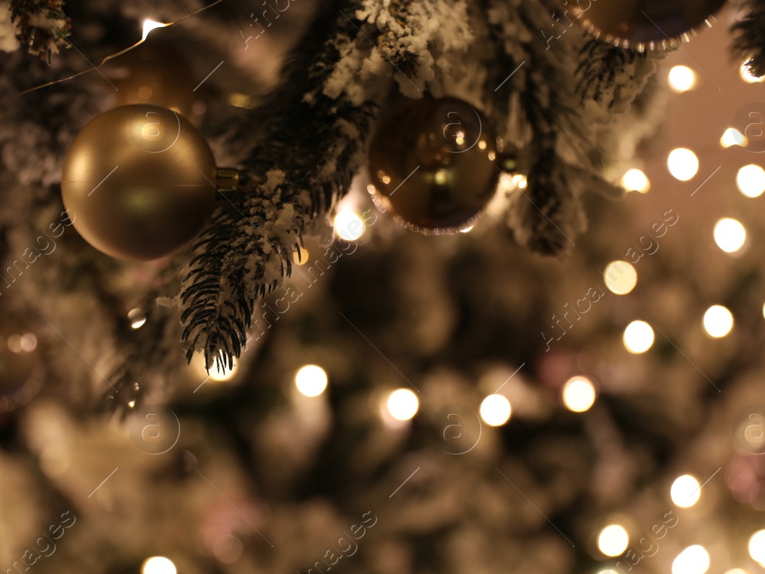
Input: gripper aperture needed for the matte gold ornament located at (139, 182)?
Output: ~60mm.
